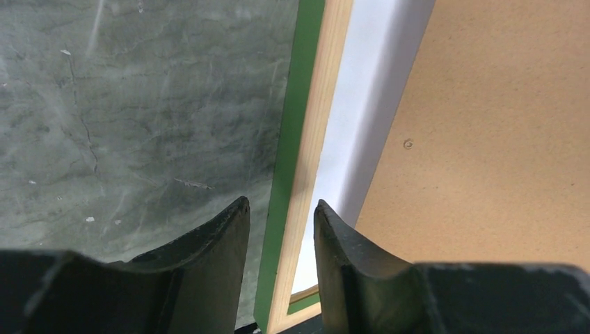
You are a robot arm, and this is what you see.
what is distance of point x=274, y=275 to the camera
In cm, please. around 18.9 cm
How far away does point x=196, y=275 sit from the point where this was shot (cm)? around 6.8 cm
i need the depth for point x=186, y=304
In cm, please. around 6.2 cm
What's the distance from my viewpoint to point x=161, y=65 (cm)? around 11.8 cm
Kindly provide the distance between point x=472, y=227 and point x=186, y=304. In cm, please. around 15.3 cm
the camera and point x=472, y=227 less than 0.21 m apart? yes
